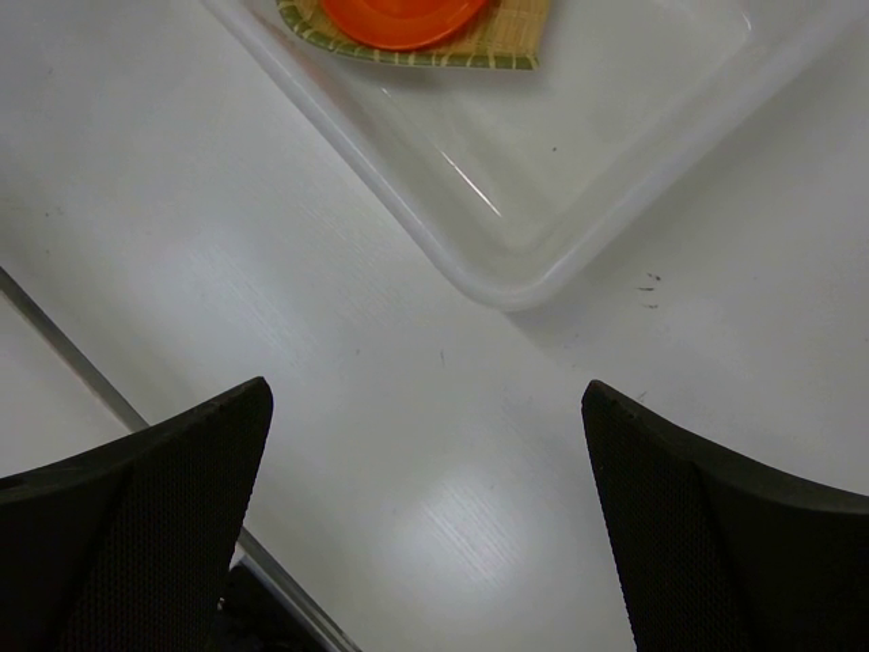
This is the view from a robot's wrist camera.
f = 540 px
left shift needed to align gripper with the orange plate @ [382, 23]? Yes or no? -> yes
What distance along the pointing axis separates the jaws from the tray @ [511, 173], in centimeters? -> 27.6 centimeters
How far ahead of the fingertips, in the direction they point, is the orange plate, in centimeters? -> 33.3 centimeters
What lateral offset separates the tray from the gripper's fingertips, in centimeters? -> right 5.4 centimeters
